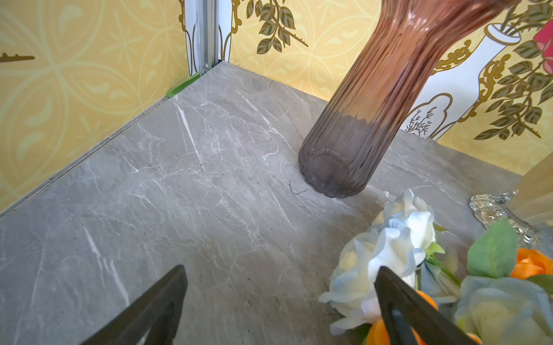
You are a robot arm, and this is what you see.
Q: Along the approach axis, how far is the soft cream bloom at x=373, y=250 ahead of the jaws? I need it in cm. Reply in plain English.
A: The approach depth from the fingertips to the soft cream bloom at x=373, y=250 is about 4 cm.
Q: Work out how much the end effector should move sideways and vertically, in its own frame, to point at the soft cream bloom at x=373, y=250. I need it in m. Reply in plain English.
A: To line the gripper up with the soft cream bloom at x=373, y=250 in its own frame, it should move 0.07 m to the right and 0.03 m down.
